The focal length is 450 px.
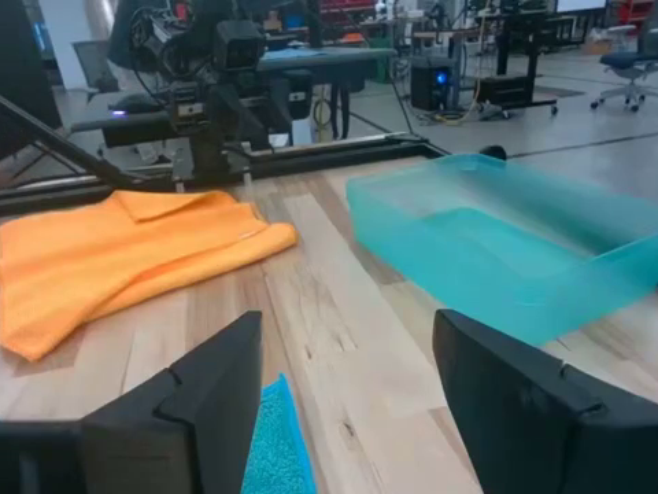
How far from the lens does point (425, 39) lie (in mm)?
4398

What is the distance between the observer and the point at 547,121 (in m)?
4.392

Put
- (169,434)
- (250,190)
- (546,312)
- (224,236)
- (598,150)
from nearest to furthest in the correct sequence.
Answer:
(169,434) → (546,312) → (224,236) → (250,190) → (598,150)

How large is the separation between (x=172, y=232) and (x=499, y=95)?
15.907ft

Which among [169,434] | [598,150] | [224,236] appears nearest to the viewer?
[169,434]

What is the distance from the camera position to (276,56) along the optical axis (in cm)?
107.8

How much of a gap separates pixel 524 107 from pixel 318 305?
5114 millimetres

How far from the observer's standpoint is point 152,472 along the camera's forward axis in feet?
0.149

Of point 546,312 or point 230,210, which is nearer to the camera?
point 546,312

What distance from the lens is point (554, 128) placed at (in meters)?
4.182

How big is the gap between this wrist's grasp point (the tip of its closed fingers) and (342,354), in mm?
237

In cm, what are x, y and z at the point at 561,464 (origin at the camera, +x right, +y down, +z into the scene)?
(3.3, 3.1, 6.4)

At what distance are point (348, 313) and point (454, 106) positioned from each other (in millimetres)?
4539

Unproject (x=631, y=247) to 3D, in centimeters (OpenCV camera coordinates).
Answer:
(21.1, 0.1, 32.0)

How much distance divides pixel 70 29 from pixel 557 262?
161.05 inches

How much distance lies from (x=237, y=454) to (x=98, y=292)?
1.187 ft

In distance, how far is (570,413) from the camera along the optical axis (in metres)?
0.062

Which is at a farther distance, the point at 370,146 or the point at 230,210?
the point at 370,146

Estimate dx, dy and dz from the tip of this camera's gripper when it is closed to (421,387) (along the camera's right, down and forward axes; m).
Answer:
(0.058, 0.077, 0.195)

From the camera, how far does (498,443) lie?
0.080 meters

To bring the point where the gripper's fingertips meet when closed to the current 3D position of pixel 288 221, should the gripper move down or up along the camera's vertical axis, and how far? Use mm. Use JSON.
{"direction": "up", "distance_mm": 51}

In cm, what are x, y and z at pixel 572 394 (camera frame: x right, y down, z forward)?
(3.5, 2.2, 6.6)

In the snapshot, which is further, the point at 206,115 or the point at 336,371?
the point at 206,115

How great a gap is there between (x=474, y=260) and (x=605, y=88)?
6.064 m

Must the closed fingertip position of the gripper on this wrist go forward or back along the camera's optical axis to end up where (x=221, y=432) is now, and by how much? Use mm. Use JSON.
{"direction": "back", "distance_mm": 40}

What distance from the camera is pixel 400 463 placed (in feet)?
0.833

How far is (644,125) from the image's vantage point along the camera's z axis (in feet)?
13.360
